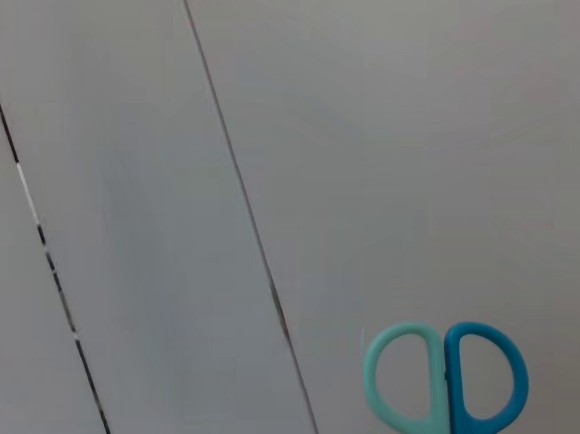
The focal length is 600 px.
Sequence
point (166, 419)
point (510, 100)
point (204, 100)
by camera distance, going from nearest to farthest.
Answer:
point (510, 100)
point (204, 100)
point (166, 419)

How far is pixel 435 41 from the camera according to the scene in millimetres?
333

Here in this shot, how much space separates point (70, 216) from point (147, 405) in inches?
8.98

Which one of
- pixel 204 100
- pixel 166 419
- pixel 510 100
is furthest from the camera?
pixel 166 419

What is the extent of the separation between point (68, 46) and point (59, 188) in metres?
0.17

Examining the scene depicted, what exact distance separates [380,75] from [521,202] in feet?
0.37

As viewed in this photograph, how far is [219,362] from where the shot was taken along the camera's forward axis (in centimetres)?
55.4

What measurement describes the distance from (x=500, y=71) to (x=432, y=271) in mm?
123

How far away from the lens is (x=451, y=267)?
0.35 meters

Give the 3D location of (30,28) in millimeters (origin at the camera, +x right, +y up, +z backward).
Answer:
(-274, 200, -648)

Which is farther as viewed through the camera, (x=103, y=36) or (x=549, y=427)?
(x=103, y=36)

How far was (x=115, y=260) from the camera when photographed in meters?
0.64

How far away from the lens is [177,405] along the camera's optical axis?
626 mm

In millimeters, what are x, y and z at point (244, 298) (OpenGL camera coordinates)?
(-38, -69, -505)

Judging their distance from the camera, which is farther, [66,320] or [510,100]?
[66,320]

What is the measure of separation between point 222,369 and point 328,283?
0.578 feet

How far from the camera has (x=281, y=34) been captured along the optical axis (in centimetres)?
41.1

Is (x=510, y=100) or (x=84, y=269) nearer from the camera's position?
(x=510, y=100)

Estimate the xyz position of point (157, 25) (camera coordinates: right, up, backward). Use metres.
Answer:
(-0.110, 0.159, -0.505)

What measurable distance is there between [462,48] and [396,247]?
0.13 m

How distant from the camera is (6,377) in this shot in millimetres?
715

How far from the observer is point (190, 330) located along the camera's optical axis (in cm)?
57.5

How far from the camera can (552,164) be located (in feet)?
0.99
